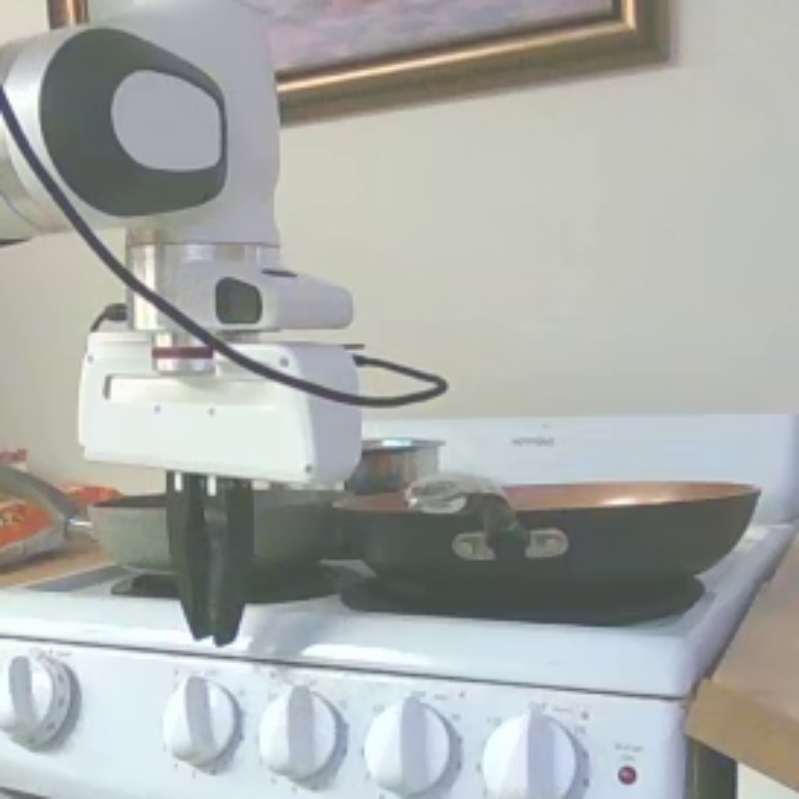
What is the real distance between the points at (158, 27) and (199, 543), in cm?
27.5
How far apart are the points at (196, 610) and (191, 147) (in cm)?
26.0
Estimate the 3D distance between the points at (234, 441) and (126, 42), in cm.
20.5
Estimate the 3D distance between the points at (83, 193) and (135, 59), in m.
0.07
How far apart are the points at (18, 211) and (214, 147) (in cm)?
10.1
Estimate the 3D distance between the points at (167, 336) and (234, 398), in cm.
5.2
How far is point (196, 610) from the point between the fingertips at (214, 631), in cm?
1.8
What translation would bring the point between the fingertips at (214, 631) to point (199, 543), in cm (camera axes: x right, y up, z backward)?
-0.7, 5.2, 1.2
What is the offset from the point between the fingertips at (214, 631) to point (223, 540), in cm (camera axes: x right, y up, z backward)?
0.8, 5.4, 2.7
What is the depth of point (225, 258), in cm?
60.7
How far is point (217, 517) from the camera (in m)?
0.65
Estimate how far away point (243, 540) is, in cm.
66.2
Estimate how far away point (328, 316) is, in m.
0.60
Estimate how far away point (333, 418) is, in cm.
59.1
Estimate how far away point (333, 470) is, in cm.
59.8
